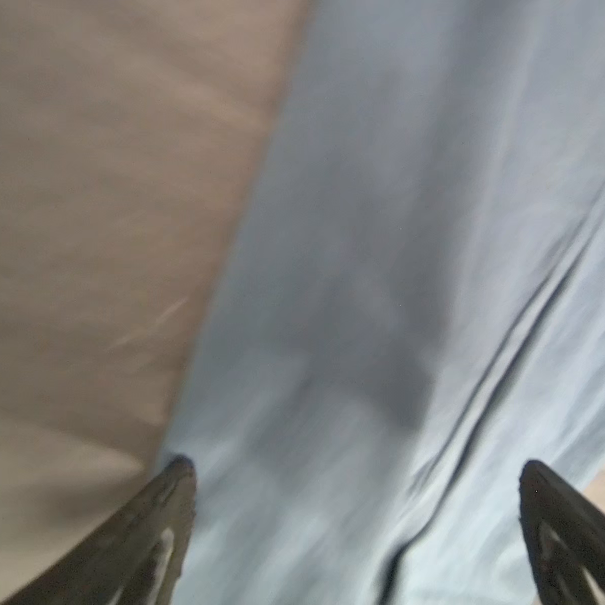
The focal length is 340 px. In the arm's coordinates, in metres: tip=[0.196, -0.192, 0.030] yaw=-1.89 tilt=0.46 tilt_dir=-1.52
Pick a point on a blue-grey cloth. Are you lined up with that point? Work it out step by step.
Blue-grey cloth: pixel (517, 158)
Where the gripper would land: (318, 431)
Offset right in the image ≈ 0.063 m
Offset up in the image ≈ 0.082 m
Image right, in the arm's axes = (cos(yaw), sin(yaw)) = (cos(-1.89), sin(-1.89)) = (-0.314, -0.949)
Image up, in the arm's axes = (-sin(yaw), cos(yaw)) = (0.949, -0.314)
Move = offset right * image right + offset up * image up = 0.063 * (-0.314, -0.949) + 0.082 * (0.949, -0.314) = (0.058, -0.086) m
Goal = tip + move = (0.196, -0.192) + (0.058, -0.086) = (0.254, -0.278) m
Length of the move = sqrt(0.058^2 + (-0.086)^2) = 0.104 m
Lined up (within 0.02 m)? 0.104 >= 0.02, so no
